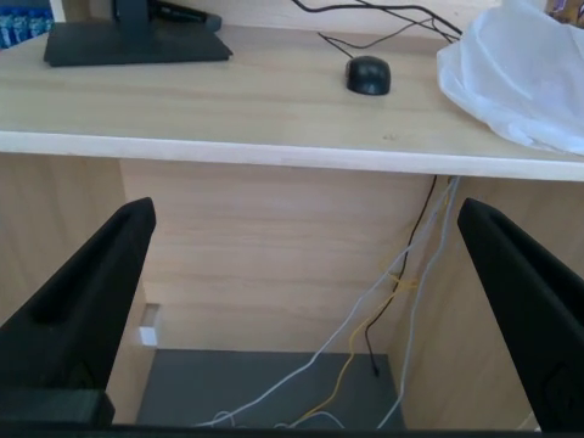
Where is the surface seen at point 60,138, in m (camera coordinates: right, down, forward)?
(-0.187, -0.065, 0.314)

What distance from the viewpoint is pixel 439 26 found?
75.4cm

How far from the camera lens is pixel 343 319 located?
3.940 ft

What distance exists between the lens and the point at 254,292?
112.6cm

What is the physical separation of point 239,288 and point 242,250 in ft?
0.486

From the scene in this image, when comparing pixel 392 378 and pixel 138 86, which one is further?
pixel 392 378

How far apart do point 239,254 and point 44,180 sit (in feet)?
1.765

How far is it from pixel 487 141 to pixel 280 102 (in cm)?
20.8

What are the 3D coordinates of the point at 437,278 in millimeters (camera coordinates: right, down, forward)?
(356, 146, 979)

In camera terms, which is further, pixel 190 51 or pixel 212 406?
pixel 212 406

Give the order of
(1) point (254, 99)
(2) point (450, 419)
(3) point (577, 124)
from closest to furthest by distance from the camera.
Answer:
1. (3) point (577, 124)
2. (1) point (254, 99)
3. (2) point (450, 419)

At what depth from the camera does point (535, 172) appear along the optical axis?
1.148ft

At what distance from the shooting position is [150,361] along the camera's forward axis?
46.79 inches

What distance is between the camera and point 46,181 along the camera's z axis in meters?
0.583

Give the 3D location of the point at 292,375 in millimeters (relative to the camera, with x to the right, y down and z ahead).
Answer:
(1, 482, 1210)

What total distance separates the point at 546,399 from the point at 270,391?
46.98 inches

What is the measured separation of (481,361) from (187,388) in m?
0.814

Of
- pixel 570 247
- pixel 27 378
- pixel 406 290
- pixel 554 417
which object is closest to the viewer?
pixel 27 378

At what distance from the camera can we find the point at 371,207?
96.7 cm

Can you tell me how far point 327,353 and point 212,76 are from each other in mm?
1014

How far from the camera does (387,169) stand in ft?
1.123

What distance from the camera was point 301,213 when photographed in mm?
969

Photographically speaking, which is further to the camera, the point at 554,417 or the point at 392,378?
the point at 392,378
